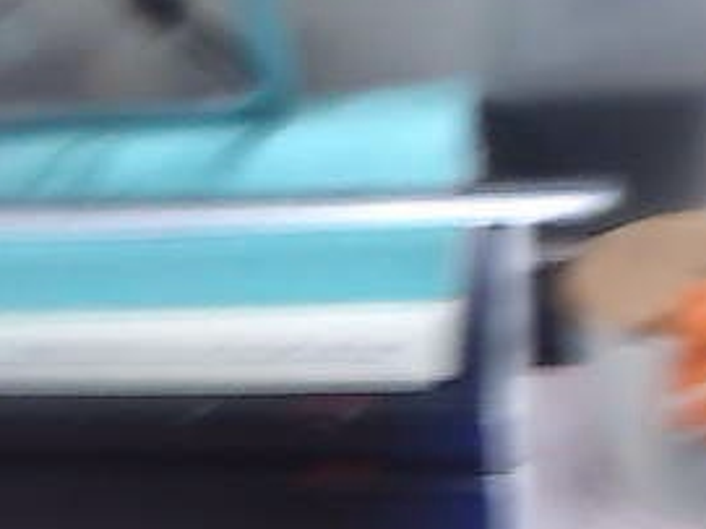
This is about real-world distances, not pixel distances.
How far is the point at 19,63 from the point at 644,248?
1.082 ft

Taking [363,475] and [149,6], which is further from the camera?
[149,6]

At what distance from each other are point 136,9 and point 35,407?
0.720 ft

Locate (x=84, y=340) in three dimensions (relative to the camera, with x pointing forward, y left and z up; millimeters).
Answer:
(416, 95, -27)

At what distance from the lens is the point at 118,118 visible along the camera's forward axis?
53.9cm

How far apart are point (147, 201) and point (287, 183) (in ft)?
0.178

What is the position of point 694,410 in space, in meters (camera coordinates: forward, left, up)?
(0.353, -0.102, -0.044)

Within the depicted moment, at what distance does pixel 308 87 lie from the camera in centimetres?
61.5

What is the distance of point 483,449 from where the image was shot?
0.382m

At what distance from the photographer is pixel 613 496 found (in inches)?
16.17

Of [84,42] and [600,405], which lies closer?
[600,405]

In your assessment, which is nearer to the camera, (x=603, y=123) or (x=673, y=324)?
(x=673, y=324)

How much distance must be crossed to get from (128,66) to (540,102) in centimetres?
20.3

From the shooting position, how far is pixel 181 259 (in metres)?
0.410

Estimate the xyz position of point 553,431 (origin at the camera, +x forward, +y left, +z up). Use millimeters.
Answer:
(455, -78, -64)

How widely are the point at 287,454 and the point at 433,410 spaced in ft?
0.169

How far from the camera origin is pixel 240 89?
56.1 cm

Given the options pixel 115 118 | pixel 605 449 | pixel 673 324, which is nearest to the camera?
pixel 673 324

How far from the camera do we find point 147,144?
1.664ft

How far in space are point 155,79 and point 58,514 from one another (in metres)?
0.244

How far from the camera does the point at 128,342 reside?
1.354ft

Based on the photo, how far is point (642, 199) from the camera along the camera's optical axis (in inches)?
24.10

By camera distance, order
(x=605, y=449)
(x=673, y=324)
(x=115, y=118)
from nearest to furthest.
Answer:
(x=673, y=324)
(x=605, y=449)
(x=115, y=118)
